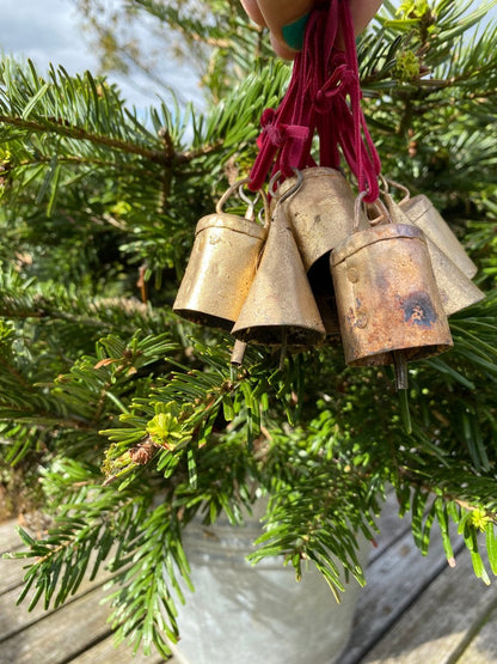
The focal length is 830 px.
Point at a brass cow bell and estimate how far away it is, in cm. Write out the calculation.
Position in the image: (280, 294)
Edges: (282, 196), (282, 347)
Span in pixels = 347 - 196 = 151 px
True span ~ 5.6 cm
Distance from the camera = focal length * true span / span in pixels = 830 * 5.6 / 151 = 30.8 cm
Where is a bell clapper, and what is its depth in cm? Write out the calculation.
Position in the image: (283, 348)
Edges: (281, 370), (284, 328)
Span in pixels = sqrt((284 - 281)**2 + (370 - 328)**2) = 42 px
True span ~ 1.7 cm
Distance from the camera = focal length * true span / span in pixels = 830 * 1.7 / 42 = 33.6 cm
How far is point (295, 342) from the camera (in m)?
0.34
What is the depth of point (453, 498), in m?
0.36
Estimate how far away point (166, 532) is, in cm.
42.7
